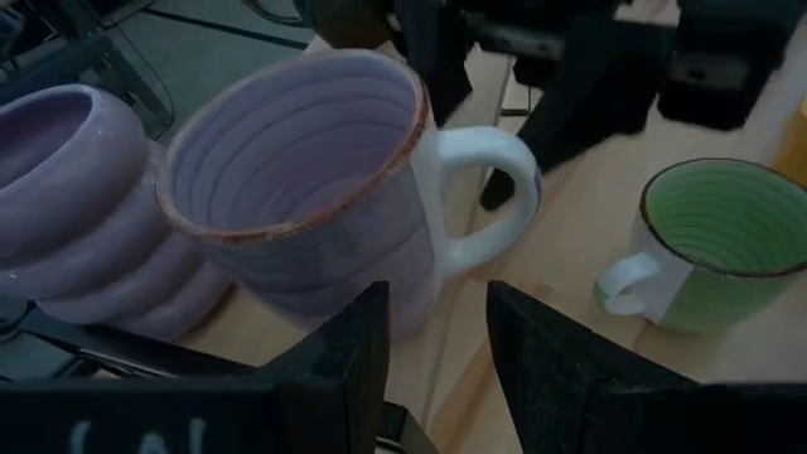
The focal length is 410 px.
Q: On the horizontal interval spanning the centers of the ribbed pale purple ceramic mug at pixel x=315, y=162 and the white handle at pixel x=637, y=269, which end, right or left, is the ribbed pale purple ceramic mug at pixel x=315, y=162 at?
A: Left.
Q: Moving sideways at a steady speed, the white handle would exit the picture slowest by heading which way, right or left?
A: Left.
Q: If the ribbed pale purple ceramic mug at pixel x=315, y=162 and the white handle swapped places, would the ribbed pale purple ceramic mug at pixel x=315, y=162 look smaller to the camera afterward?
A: Yes.
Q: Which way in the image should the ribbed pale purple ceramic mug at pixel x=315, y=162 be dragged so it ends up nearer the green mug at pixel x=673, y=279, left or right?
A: Right.
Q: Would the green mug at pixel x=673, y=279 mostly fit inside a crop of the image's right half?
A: Yes.
